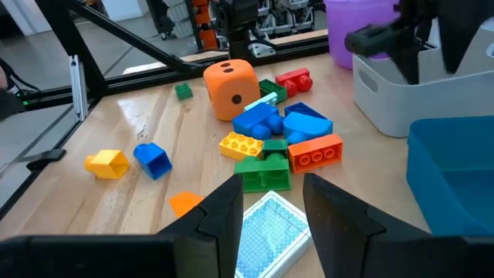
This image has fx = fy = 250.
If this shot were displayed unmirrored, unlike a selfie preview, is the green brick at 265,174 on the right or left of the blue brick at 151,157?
right
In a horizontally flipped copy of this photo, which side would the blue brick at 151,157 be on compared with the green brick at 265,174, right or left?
right
